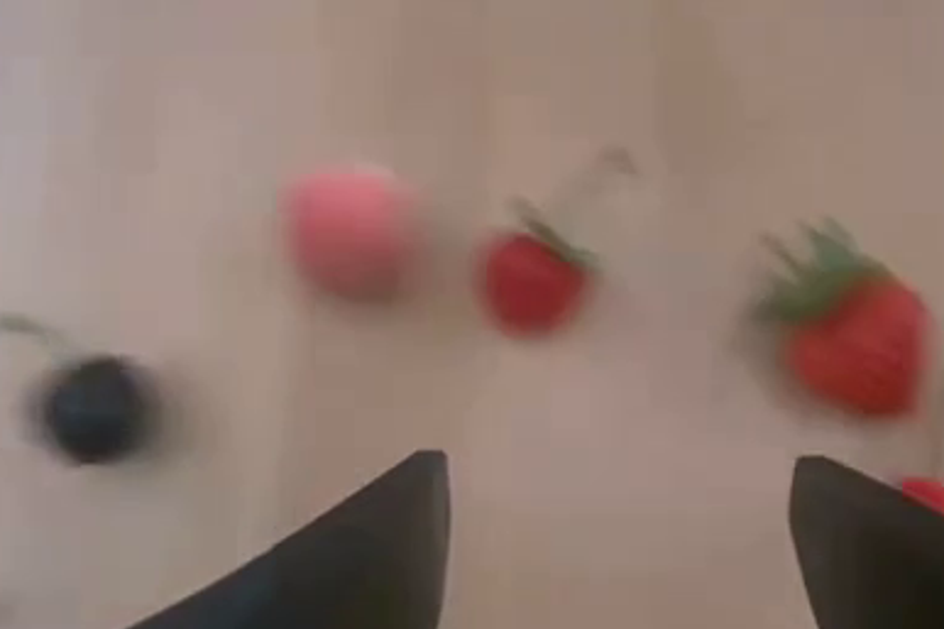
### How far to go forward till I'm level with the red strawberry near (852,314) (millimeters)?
About 76 mm.

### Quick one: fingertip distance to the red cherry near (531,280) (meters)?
About 0.089 m.

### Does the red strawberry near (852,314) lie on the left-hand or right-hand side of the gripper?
Right.

